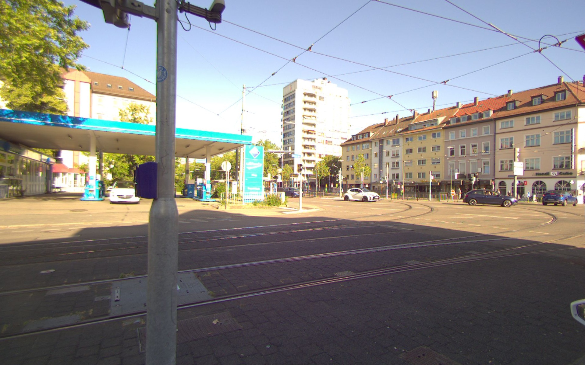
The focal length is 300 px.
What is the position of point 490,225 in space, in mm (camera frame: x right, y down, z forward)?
(7053, 1429, 10799)

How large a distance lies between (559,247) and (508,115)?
187ft

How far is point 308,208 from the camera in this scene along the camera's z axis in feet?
61.5

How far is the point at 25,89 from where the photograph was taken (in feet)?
51.1

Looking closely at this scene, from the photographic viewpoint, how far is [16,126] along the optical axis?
19487 millimetres

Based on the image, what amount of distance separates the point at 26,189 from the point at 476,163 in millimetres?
66656

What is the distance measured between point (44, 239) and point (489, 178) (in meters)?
63.0

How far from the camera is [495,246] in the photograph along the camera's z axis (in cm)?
707

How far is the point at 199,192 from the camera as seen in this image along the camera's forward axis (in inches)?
1038

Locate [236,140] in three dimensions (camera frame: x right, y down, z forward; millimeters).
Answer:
(-4564, -3339, 23685)

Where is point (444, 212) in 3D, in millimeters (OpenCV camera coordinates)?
(7936, 1424, 15857)

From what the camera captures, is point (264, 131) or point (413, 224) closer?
point (413, 224)

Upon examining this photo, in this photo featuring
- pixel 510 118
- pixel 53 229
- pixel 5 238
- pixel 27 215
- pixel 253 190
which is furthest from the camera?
pixel 510 118

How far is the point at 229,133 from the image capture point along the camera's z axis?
2332 cm

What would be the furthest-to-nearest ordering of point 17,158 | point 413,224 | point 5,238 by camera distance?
point 17,158
point 413,224
point 5,238

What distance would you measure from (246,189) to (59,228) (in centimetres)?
1114

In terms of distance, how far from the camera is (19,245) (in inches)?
247

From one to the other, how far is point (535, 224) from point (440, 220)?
10.6 feet

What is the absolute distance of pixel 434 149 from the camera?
65012 millimetres

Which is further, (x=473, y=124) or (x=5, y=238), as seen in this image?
(x=473, y=124)

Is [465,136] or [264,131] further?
[465,136]

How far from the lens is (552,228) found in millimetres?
10372

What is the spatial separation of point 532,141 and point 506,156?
4347mm
